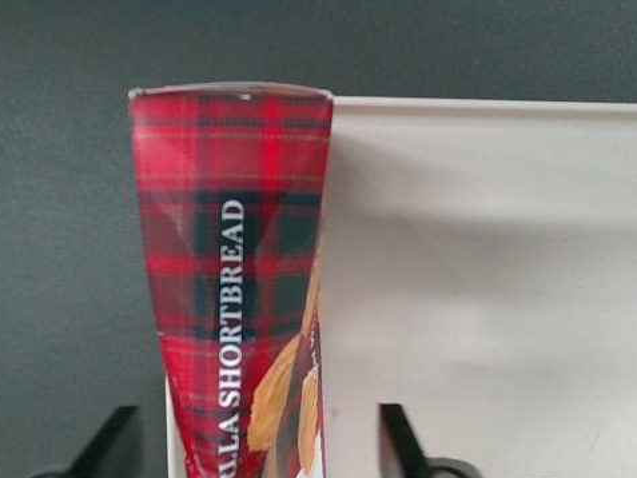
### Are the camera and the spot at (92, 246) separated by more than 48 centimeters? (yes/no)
No.

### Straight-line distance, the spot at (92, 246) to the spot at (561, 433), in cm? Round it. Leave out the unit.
22

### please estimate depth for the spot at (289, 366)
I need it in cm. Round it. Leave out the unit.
10

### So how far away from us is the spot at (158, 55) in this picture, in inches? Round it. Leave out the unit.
8

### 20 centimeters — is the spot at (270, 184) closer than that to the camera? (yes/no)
Yes.

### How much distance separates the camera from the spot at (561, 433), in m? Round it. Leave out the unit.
0.23

